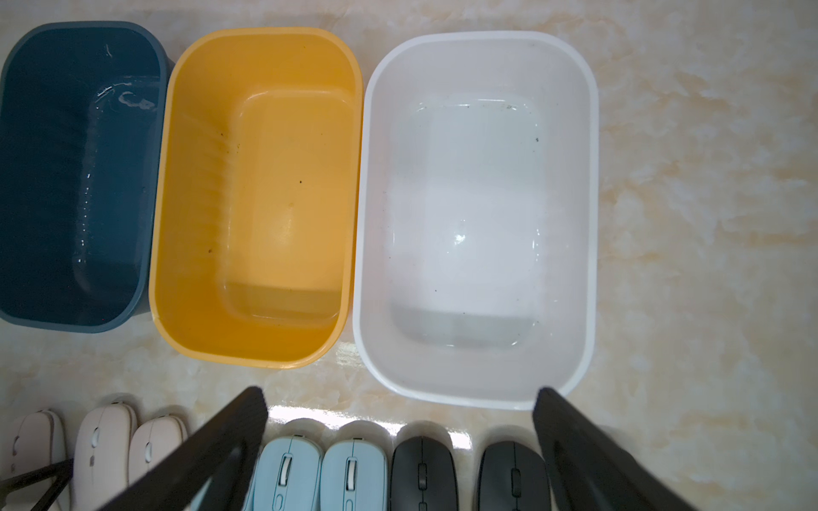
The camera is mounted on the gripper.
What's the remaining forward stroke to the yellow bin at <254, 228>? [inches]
About 7.8 inches, forward only.
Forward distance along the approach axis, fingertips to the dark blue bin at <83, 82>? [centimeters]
Roughly 26.8 centimeters.
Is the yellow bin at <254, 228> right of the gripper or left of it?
Looks like left.
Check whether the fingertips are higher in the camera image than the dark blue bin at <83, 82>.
No.
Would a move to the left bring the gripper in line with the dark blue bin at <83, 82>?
yes
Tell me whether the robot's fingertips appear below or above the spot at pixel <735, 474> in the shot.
In the shot, the robot's fingertips are above the spot at pixel <735, 474>.
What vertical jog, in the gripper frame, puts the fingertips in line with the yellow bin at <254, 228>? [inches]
The up/down offset of the yellow bin at <254, 228> from the tool axis, in the gripper's own frame, is 1.0 inches down.
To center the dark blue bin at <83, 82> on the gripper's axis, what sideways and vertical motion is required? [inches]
It's 13.0 inches to the left and 3.8 inches up.
